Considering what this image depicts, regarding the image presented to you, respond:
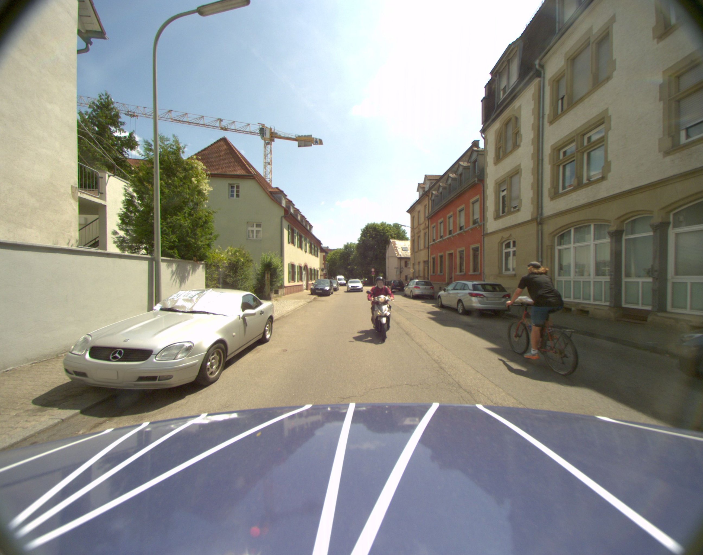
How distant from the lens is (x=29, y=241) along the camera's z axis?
6200 millimetres

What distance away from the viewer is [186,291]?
26.1 ft

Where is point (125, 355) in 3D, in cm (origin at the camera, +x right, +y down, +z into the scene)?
(-282, 93, 306)

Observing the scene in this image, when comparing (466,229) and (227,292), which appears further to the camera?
(466,229)

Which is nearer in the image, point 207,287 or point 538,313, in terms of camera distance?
point 538,313

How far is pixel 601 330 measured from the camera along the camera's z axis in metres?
7.74

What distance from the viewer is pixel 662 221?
273 inches

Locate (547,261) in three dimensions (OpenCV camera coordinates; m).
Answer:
(8.64, -0.82, 10.96)

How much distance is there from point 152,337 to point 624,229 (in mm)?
12774

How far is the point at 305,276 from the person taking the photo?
1148 inches

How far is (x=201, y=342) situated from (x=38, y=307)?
316cm

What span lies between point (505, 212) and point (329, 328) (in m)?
12.0

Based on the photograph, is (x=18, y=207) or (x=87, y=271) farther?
(x=18, y=207)

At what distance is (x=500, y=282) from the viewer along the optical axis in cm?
1401

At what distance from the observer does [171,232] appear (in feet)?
24.4

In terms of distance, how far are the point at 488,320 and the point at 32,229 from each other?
14.4 metres

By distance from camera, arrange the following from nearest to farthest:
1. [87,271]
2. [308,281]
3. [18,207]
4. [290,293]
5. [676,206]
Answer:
1. [87,271]
2. [18,207]
3. [676,206]
4. [290,293]
5. [308,281]

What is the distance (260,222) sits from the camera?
20014 millimetres

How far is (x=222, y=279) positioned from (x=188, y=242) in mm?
3323

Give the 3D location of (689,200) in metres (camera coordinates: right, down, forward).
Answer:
(8.63, -2.03, 6.32)

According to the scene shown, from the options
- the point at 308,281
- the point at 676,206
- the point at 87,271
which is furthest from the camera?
the point at 308,281

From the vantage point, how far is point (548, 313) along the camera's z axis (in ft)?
12.6

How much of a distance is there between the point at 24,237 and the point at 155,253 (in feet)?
9.86
